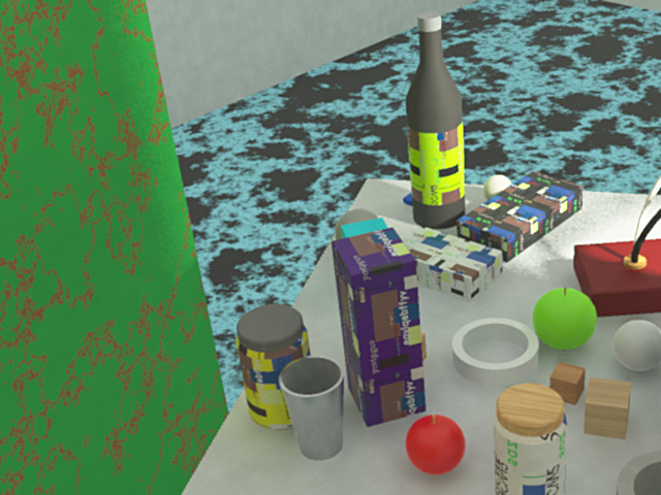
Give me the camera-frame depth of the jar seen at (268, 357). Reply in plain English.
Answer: The camera is 1.029 m from the jar seen at (268, 357).
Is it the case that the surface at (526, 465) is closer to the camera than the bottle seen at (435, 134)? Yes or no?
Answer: Yes.
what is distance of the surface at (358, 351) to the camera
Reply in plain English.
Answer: Its depth is about 1.019 m.
